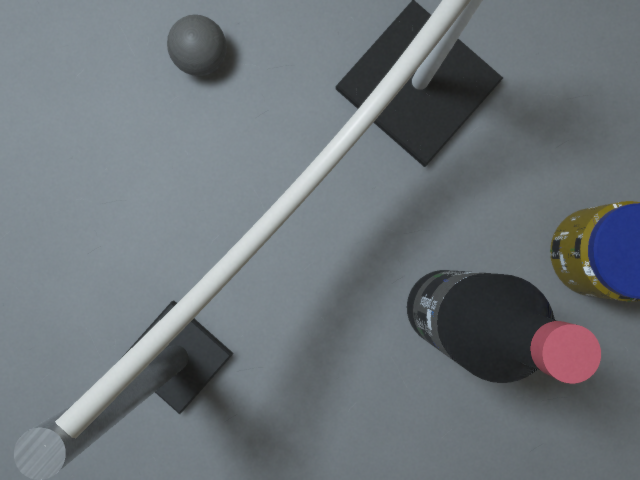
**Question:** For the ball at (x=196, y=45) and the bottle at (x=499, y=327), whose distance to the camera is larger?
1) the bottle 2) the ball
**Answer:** 2)

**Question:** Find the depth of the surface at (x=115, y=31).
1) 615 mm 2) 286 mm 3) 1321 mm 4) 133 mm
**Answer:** 1)

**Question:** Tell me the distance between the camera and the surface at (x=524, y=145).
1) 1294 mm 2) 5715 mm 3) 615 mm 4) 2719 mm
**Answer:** 3)

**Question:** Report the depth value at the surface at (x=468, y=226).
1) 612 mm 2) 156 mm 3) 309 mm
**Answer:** 1)

